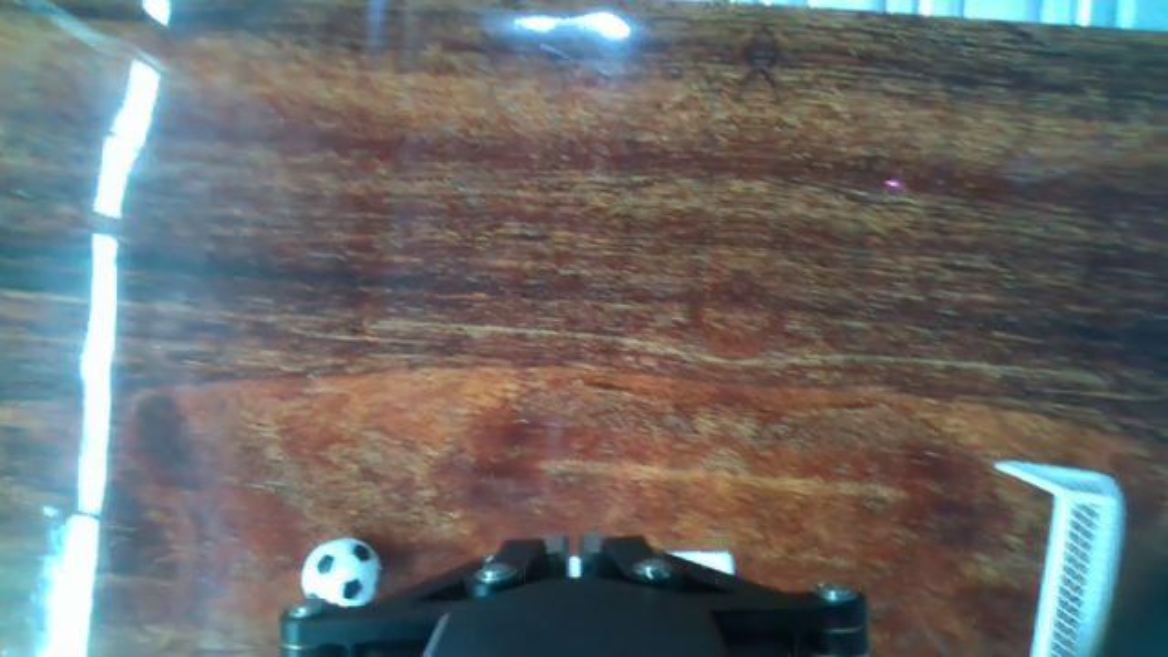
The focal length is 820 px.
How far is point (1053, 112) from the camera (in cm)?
41.7
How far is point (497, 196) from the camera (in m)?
0.424
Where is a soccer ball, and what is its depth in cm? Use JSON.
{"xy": [342, 564], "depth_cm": 39.6}
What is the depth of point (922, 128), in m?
0.419
